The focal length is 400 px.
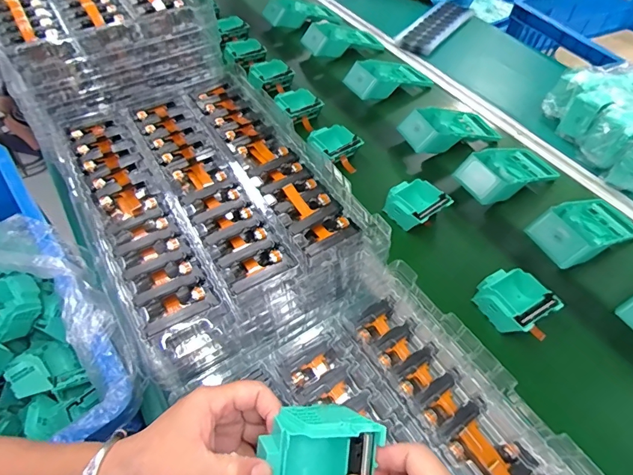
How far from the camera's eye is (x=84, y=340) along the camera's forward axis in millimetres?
411

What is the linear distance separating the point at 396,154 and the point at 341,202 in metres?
0.319

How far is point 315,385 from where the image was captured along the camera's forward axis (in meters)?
0.389

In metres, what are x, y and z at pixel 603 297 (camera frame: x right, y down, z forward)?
(0.397, 0.083, 0.554)

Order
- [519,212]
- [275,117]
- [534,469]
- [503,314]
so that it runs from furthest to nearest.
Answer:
1. [519,212]
2. [275,117]
3. [503,314]
4. [534,469]

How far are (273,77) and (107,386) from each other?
61.1 cm

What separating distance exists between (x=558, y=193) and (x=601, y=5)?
1.026 metres

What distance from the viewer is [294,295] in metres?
0.402

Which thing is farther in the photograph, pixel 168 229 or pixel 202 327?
pixel 168 229

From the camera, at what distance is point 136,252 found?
40.9cm

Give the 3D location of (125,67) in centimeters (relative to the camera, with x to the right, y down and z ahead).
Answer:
(-25.9, -23.0, 54.1)

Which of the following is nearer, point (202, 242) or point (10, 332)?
point (202, 242)

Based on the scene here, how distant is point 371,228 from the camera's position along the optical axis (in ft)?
1.474

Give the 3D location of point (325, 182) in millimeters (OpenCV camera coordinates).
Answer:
(11, -64, 468)

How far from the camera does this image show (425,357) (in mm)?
412

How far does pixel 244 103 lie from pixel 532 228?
0.453m

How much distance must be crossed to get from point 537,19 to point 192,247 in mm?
1125

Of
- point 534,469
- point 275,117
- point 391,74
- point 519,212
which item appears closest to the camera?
point 534,469

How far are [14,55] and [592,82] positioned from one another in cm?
90.8

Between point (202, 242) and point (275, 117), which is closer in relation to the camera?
point (202, 242)

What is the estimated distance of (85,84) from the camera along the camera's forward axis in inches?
20.79

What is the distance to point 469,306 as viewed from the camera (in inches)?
21.15

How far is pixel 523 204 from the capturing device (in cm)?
65.5
